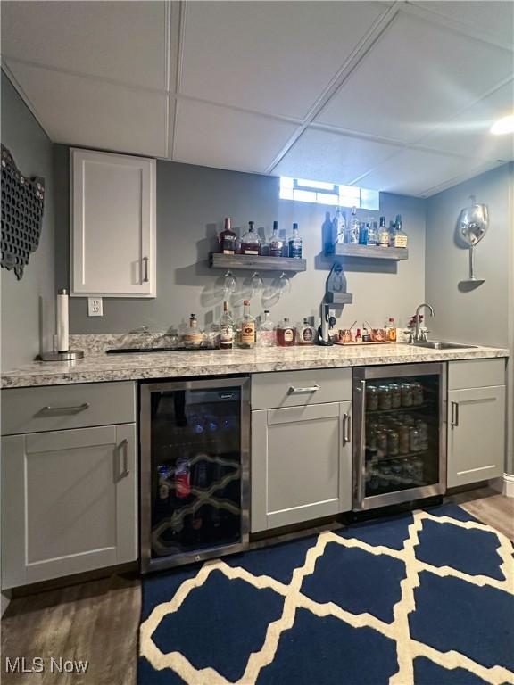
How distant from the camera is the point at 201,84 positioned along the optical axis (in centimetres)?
141

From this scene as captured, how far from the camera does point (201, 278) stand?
7.28 feet

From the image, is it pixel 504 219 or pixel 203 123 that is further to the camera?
pixel 504 219

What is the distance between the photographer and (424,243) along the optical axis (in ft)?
9.20

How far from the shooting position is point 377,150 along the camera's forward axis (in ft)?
6.51

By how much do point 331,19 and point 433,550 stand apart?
7.64 ft

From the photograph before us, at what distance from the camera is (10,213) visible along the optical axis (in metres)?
1.39

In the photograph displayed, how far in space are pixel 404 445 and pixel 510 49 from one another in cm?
198

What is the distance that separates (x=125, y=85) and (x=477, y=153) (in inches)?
82.7

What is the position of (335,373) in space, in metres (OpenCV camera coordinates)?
(0.42, 0.17, 1.73)

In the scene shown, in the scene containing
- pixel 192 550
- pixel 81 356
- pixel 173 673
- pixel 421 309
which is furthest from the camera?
pixel 421 309

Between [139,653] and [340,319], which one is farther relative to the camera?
[340,319]

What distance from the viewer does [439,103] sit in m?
1.56

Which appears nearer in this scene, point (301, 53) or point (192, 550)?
point (301, 53)

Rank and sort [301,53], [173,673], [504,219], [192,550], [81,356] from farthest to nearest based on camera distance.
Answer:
[504,219]
[81,356]
[192,550]
[301,53]
[173,673]

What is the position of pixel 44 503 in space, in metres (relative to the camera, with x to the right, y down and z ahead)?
(-0.87, 0.66, 1.30)

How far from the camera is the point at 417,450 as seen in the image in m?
2.08

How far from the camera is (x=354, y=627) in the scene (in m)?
1.19

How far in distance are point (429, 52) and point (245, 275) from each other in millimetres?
1463

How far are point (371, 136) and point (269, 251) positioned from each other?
2.95 feet

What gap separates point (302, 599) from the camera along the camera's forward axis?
4.31 feet

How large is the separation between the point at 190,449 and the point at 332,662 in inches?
37.3

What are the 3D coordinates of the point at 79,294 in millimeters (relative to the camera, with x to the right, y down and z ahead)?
(-1087, -293, 1955)
